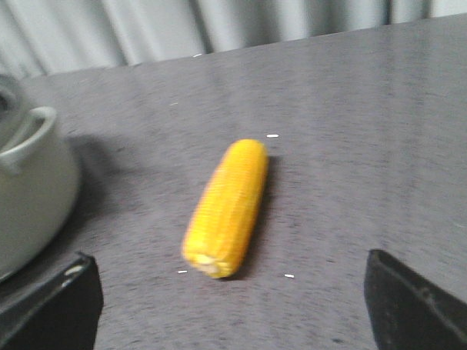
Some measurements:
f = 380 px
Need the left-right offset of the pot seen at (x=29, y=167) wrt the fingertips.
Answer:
About 18.1 centimetres left.
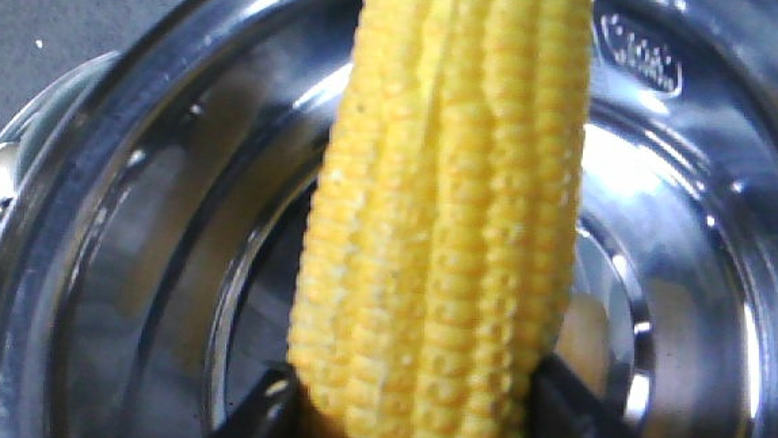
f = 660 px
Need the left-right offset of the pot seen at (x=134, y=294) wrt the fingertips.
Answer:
About 8.8 centimetres left.
